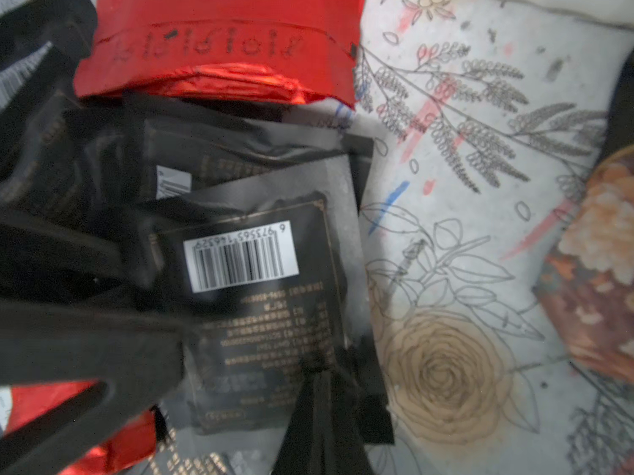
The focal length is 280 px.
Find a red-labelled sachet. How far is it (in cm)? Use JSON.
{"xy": [207, 36], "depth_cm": 9.3}
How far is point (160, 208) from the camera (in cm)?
8.9
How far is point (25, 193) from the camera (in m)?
0.104
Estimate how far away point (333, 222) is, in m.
0.085
